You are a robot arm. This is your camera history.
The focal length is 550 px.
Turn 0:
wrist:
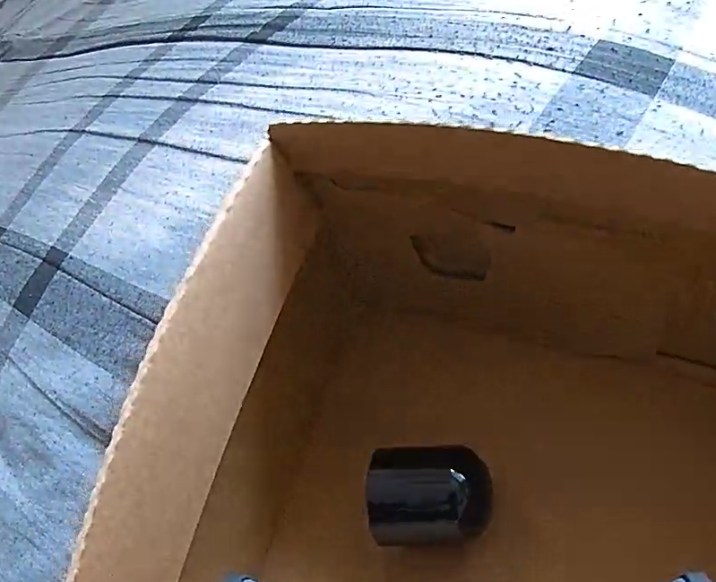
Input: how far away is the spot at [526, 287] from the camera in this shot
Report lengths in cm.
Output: 20.4 cm.
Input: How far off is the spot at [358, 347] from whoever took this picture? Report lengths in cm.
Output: 25.4 cm.
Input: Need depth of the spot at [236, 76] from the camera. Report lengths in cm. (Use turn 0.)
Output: 43.2 cm.
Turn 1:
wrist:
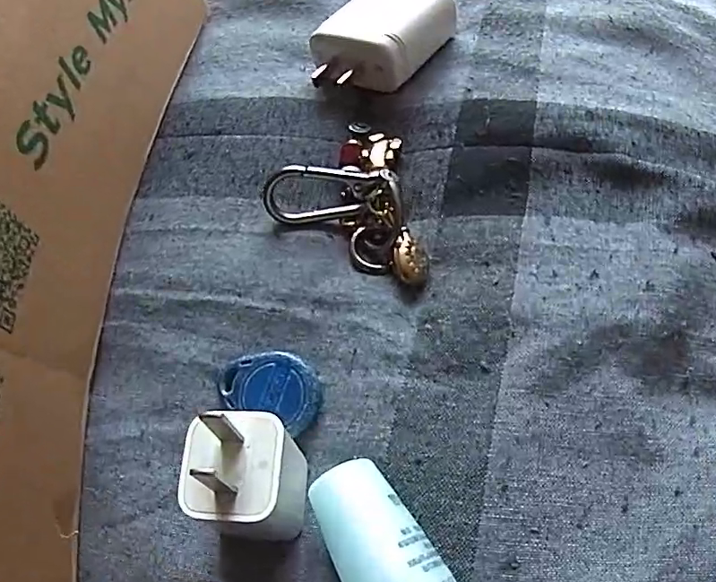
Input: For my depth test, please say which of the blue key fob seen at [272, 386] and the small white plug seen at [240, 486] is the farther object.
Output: The blue key fob.
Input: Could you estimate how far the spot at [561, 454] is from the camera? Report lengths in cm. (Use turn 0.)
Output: 20.3 cm.
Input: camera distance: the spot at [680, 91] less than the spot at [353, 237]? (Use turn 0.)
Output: No.
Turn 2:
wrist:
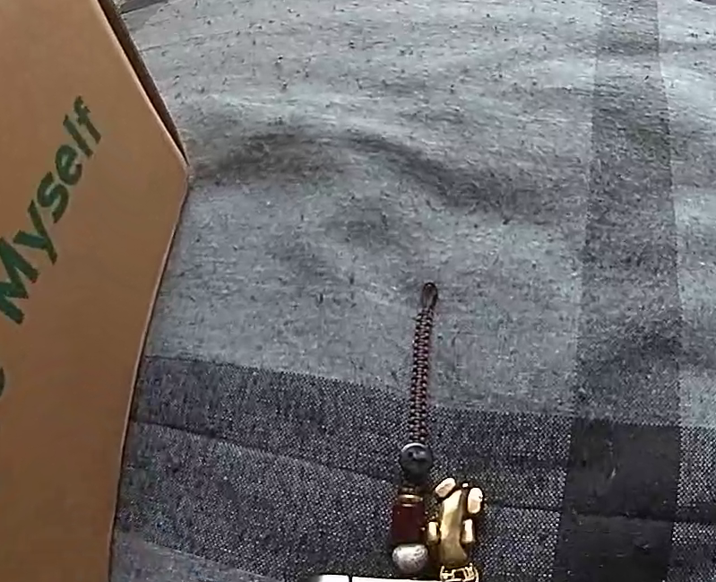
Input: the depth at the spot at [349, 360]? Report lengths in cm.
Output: 14.8 cm.
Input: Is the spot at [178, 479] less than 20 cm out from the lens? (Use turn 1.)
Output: Yes.
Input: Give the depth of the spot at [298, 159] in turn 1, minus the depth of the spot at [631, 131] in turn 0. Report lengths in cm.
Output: -8.8 cm.
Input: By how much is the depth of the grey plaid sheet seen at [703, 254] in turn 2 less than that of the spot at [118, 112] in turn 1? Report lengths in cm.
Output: 5.1 cm.
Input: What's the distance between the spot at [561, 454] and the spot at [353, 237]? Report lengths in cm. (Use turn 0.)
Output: 12.0 cm.
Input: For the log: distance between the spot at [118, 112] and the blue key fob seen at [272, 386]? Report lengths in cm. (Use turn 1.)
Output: 12.5 cm.
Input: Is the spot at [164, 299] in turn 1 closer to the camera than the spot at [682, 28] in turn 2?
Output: Yes.
